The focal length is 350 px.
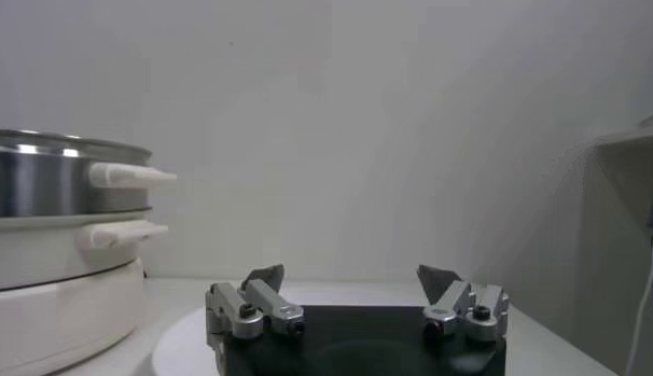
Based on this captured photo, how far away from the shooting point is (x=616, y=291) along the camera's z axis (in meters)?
0.704

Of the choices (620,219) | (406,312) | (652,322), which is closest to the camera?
(406,312)

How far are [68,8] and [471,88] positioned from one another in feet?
2.631

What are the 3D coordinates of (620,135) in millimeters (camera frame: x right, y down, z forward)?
(537, -97, 626)

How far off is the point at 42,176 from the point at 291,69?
470 millimetres

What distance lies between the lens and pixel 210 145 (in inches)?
27.37

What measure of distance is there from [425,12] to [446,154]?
0.280 meters

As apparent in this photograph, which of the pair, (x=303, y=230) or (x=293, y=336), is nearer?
(x=293, y=336)

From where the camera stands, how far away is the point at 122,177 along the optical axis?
0.357 meters

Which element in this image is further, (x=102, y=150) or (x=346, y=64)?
(x=346, y=64)

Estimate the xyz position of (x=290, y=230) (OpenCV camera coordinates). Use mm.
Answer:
(-71, 83, 699)

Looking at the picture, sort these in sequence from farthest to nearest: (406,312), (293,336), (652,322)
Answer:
(652,322) → (406,312) → (293,336)

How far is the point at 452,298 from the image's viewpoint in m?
0.161

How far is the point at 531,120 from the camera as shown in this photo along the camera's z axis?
69.0 cm

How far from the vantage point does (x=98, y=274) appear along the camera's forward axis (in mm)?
370

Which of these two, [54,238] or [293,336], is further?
[54,238]

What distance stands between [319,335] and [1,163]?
0.314 metres

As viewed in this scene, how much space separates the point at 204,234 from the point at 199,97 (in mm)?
268

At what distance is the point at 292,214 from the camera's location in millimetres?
698

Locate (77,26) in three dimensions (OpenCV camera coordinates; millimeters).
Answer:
(-485, -314, 694)

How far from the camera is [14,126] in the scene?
0.707 meters

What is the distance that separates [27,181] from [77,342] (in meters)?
0.159

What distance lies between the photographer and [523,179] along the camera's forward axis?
69.6 cm
